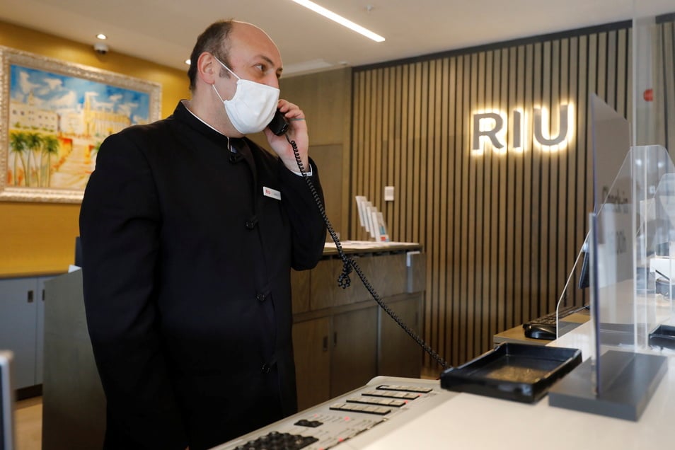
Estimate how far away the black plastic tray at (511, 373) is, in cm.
105.3
